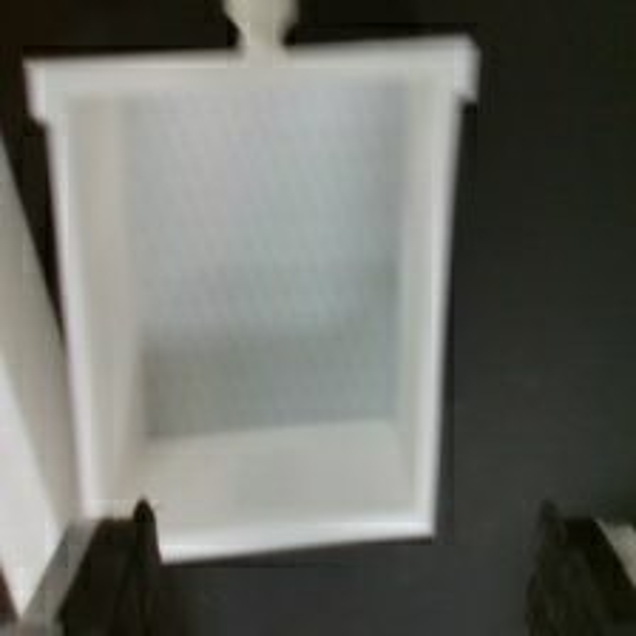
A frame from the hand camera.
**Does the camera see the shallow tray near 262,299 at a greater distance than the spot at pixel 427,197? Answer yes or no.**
yes

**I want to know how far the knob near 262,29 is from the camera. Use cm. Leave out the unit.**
14.1

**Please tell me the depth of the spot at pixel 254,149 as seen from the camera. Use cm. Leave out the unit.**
15.7

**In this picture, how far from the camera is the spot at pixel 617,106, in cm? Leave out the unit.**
16.5

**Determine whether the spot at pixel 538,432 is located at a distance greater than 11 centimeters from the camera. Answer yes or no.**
yes

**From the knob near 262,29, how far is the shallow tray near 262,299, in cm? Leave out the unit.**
5.4

